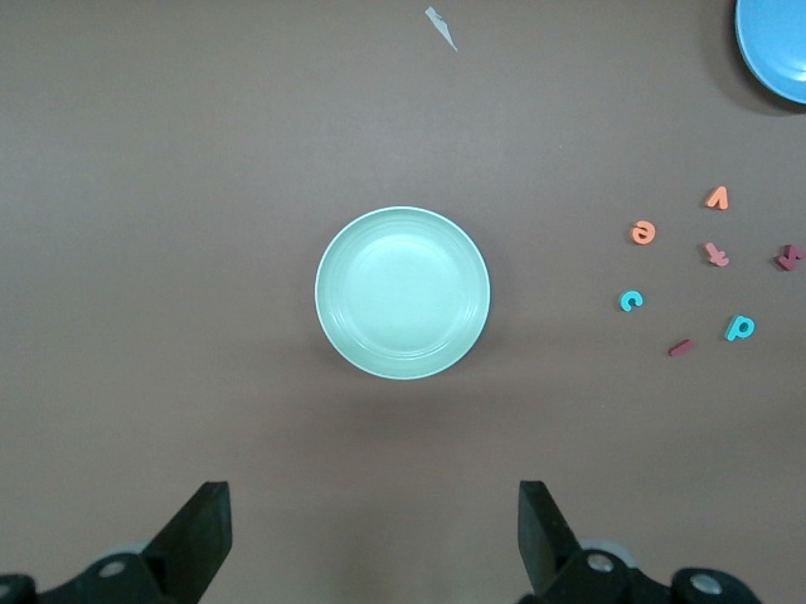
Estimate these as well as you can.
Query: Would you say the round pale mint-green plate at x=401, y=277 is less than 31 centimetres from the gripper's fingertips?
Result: no
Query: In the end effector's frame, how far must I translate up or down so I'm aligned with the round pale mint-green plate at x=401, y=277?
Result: up 6.1 centimetres
